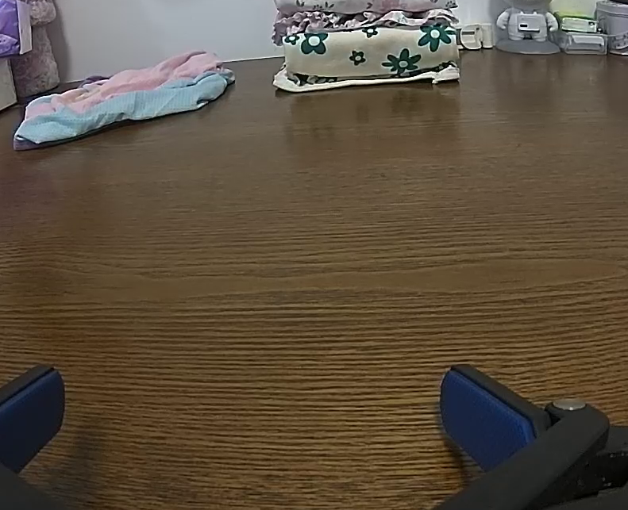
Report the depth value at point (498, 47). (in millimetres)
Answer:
682 mm
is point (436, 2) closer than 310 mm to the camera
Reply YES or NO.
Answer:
NO
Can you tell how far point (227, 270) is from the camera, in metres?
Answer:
0.253 m
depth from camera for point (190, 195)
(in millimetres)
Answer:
334 mm
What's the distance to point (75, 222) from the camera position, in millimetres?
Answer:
313 mm
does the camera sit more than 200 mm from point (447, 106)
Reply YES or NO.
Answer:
YES
